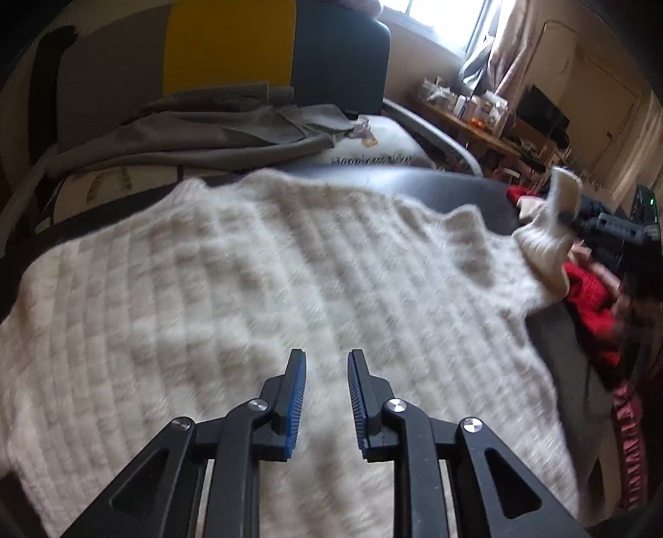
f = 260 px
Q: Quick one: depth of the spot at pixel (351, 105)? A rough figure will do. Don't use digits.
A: Seventy-three centimetres.
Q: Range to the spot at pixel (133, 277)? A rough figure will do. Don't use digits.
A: Fifteen centimetres.
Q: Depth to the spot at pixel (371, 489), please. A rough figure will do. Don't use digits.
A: Eleven centimetres.
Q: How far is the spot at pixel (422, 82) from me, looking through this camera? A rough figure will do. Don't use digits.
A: Ninety-eight centimetres.
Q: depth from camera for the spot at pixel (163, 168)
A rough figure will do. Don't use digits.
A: Forty-two centimetres.
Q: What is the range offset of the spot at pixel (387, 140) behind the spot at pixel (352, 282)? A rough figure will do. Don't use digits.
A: Forty-eight centimetres.
